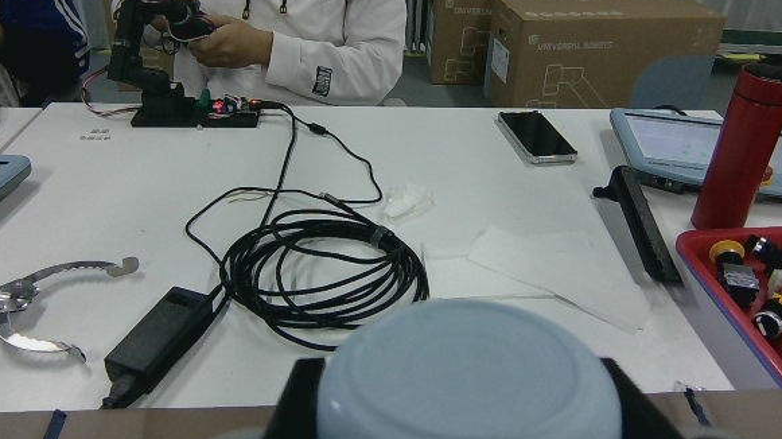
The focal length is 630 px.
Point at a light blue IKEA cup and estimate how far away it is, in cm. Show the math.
Location: (473, 392)
Opposite edges: (319, 393), (615, 393)
Span in the image = 615 - 319 = 296 px
Physical span: about 5.6 cm
Distance = focal length * physical span / span in the image = 630 * 5.6 / 296 = 11.9 cm
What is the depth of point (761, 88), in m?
0.70
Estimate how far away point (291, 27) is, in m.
1.27
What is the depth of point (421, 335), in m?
0.13
